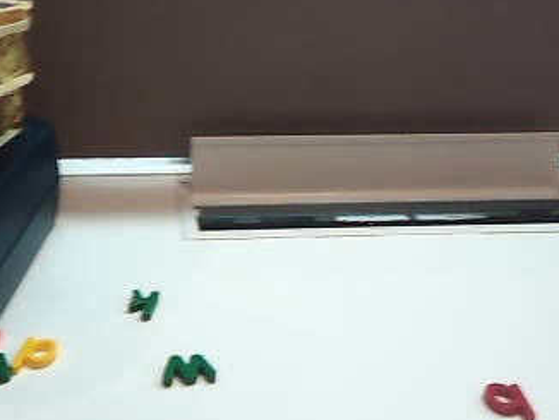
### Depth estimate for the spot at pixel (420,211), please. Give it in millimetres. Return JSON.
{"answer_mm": 720}

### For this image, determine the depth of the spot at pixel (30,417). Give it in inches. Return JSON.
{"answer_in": 16.7}

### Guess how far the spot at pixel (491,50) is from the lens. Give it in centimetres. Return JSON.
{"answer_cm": 76.7}

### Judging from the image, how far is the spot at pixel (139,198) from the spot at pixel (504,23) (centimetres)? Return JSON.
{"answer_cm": 38.4}

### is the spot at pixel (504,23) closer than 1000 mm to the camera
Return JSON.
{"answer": true}

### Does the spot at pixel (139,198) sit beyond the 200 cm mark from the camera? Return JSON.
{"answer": false}

